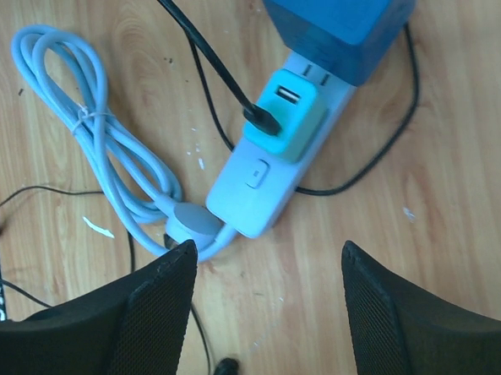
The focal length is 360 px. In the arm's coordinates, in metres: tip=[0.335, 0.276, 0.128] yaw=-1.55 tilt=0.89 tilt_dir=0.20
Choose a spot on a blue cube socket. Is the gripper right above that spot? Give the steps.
Blue cube socket: pixel (340, 31)
Spot straight below the gripper: (308, 229)
Offset right in the image ≈ 0.027 m
Offset up in the image ≈ 0.094 m
Image right, in the arm's axes = (cos(yaw), sin(yaw)) = (cos(-1.55), sin(-1.55)) = (0.021, -1.000)
Image up, in the arm's axes = (-sin(yaw), cos(yaw)) = (1.000, 0.021)
Move = offset right × image right + offset up × image up = 0.027 × (0.021, -1.000) + 0.094 × (1.000, 0.021) = (0.095, -0.025) m
New position = tip + move = (0.335, 0.276) + (0.095, -0.025) = (0.430, 0.251) m
Length of the move = √(0.095² + (-0.025)²) = 0.098 m
Lined up (within 0.02 m)? 0.098 ≥ 0.02, so no
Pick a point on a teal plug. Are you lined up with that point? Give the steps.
Teal plug: pixel (290, 99)
Spot straight below the gripper: (308, 229)
Offset right in the image ≈ 0.002 m
Offset up in the image ≈ 0.070 m
Image right, in the arm's axes = (cos(yaw), sin(yaw)) = (cos(-1.55), sin(-1.55)) = (0.021, -1.000)
Image up, in the arm's axes = (-sin(yaw), cos(yaw)) = (1.000, 0.021)
Move = offset right × image right + offset up × image up = 0.002 × (0.021, -1.000) + 0.070 × (1.000, 0.021) = (0.070, -0.001) m
New position = tip + move = (0.335, 0.276) + (0.070, -0.001) = (0.405, 0.275) m
Length of the move = √(0.070² + (-0.001)²) = 0.070 m
Lined up (within 0.02 m)? 0.070 ≥ 0.02, so no
